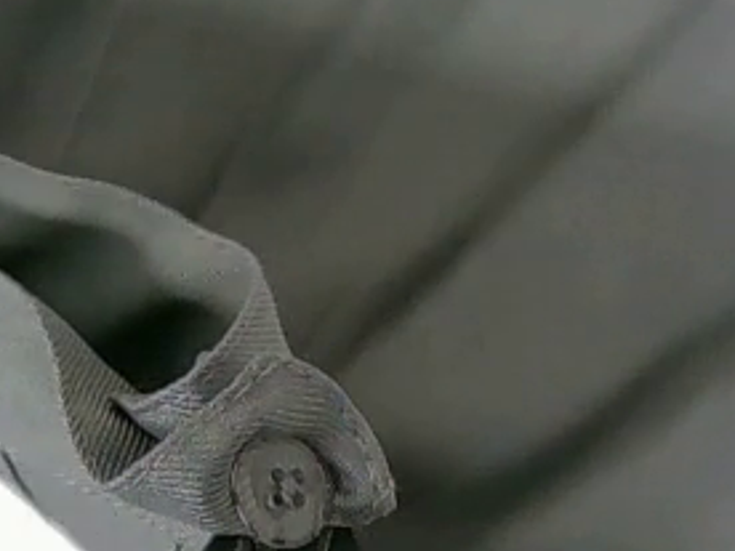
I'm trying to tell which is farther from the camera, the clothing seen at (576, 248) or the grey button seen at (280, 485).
The clothing, I'd say.
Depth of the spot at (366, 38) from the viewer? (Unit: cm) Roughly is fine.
Depth: 33 cm.
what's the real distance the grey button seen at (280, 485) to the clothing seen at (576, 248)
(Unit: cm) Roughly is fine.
Roughly 20 cm.
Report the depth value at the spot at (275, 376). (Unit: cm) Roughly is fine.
That's 14 cm.
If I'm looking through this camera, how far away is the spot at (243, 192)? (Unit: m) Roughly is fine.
It's roughly 0.35 m from the lens.
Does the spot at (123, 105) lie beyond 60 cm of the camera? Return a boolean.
False
